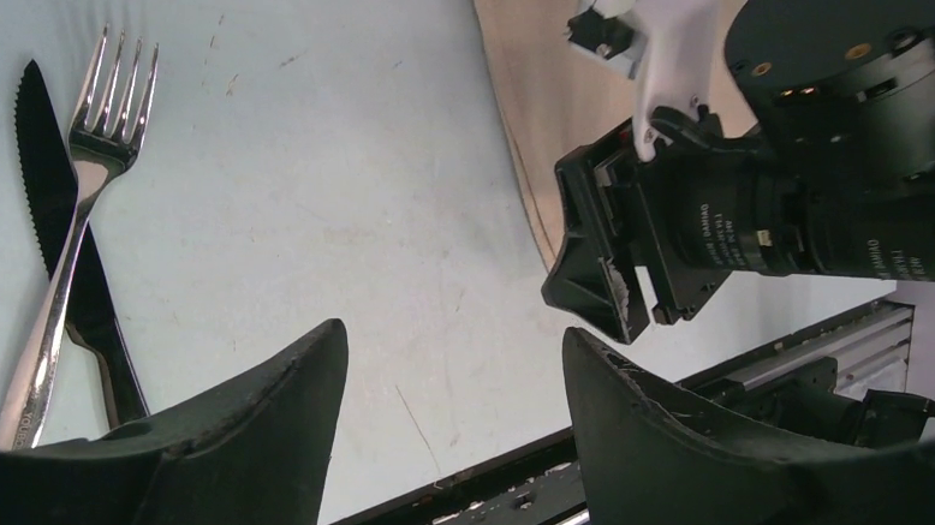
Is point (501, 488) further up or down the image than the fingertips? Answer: Down
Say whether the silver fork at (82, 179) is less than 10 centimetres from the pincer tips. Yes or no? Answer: No
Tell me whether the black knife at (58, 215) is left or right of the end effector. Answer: Left
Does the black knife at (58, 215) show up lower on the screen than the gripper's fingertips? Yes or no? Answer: No
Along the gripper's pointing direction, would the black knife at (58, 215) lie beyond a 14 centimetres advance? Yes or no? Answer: No
